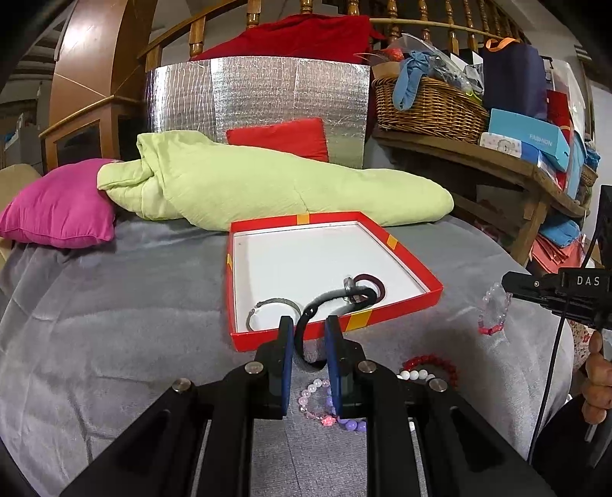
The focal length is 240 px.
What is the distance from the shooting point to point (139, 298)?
28.1cm

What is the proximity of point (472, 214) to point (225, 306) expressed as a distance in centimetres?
94.4

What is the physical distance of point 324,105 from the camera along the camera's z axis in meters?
0.875

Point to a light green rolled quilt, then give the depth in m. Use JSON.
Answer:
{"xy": [268, 184], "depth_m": 0.431}

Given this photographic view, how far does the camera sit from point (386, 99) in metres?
0.704

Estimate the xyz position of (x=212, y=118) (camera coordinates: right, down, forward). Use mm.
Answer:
(-395, -611, 805)

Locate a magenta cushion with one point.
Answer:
(57, 210)

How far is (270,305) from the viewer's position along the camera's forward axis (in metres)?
0.283

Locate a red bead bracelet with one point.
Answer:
[428, 361]

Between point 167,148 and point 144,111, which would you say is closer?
point 167,148

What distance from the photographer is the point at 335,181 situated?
0.472 meters

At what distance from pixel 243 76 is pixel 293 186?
731 millimetres

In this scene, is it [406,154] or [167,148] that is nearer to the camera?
[167,148]

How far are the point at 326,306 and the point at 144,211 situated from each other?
0.410 metres

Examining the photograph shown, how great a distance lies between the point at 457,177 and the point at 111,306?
1.249m

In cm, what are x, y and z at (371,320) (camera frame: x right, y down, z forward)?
(7.5, 6.6, 25.4)

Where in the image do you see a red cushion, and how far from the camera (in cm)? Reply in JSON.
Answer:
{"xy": [283, 138], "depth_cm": 86.8}

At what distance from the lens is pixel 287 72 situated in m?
0.763

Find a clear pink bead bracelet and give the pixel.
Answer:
(495, 310)

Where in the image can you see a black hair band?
(325, 302)

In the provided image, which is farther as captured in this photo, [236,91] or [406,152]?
[406,152]

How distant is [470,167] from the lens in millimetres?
543

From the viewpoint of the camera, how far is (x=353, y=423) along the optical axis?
0.504ft
